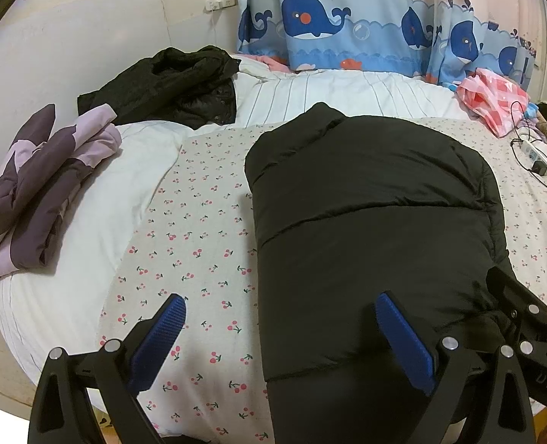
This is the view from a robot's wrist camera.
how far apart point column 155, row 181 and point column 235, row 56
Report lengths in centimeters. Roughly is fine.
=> A string stretched from point column 155, row 181 to point column 235, row 56 would measure 69 centimeters.
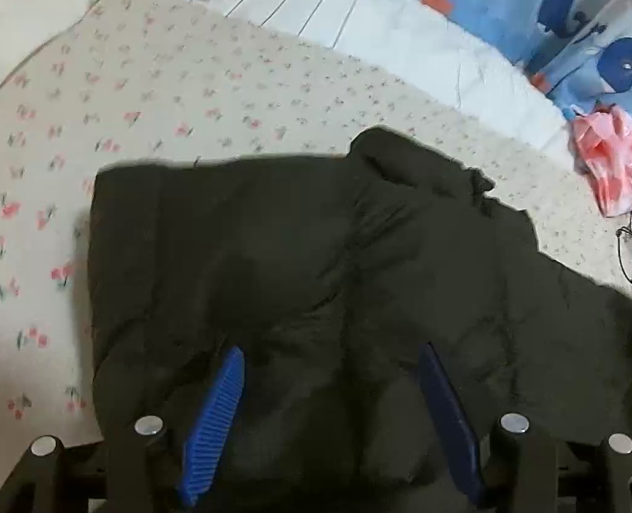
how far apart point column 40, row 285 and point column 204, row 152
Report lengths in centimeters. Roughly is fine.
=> A string stretched from point column 40, row 285 to point column 204, row 152 would measure 17 centimeters.
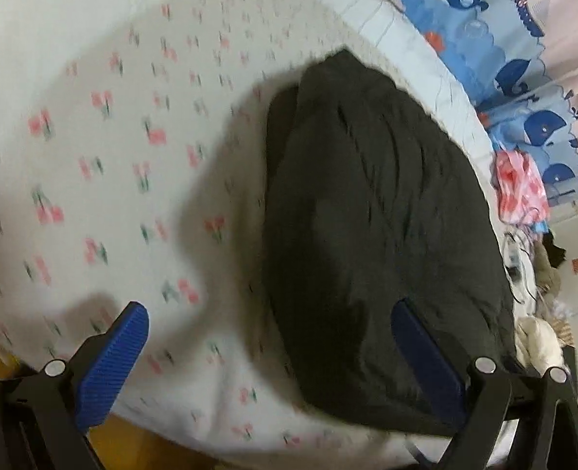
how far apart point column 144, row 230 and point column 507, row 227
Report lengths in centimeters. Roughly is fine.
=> A string stretched from point column 144, row 230 to point column 507, row 227 would measure 118 centimeters.
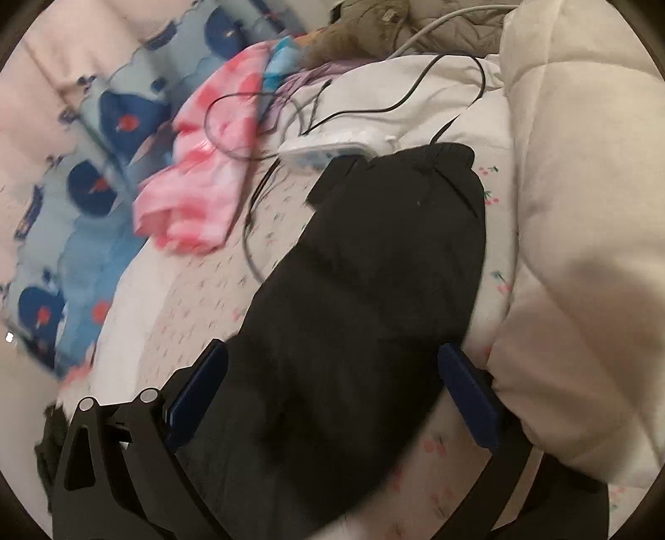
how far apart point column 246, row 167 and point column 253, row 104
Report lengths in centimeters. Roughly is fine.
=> A string stretched from point column 246, row 167 to point column 253, row 104 would measure 12 centimeters.
